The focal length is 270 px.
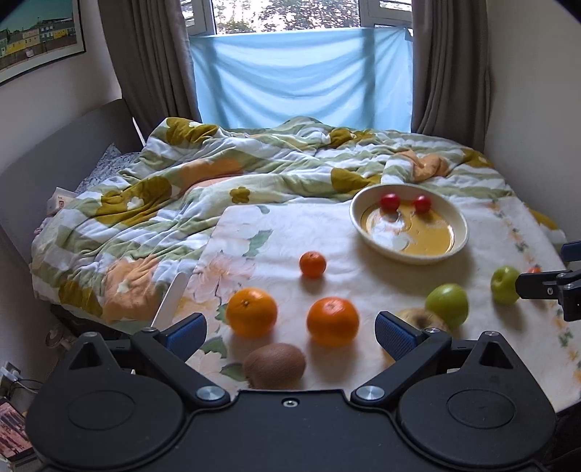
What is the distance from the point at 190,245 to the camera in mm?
731

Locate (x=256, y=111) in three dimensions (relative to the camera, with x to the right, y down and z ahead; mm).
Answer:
(-208, -870, 1489)

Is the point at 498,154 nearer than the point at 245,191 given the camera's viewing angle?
No

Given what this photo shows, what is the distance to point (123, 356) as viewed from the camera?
8.2cm

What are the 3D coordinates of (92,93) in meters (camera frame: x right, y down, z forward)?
(-1.123, -0.909, 1.021)

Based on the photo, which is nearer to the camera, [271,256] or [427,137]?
[271,256]

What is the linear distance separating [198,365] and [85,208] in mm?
831

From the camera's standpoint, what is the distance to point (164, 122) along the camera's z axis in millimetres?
1044

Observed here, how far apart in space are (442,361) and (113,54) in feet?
6.223

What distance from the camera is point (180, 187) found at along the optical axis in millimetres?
941

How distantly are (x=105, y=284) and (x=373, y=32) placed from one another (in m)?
1.712

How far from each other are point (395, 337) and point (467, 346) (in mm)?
37

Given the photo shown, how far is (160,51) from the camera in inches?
40.76

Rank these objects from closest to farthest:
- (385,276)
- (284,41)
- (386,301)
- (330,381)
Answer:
(330,381) < (386,301) < (385,276) < (284,41)

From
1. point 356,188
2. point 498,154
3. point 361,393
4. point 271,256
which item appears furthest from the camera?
point 498,154

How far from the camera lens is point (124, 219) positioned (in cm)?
83.0

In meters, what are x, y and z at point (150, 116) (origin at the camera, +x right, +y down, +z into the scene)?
(-0.849, -0.829, 1.326)

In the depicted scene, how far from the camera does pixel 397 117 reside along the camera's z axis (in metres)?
1.422

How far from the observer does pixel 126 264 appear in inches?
27.42

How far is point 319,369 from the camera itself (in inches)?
10.56

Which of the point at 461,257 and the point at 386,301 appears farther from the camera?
the point at 461,257

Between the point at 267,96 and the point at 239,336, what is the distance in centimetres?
152.3

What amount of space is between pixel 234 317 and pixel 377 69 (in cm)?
158.1
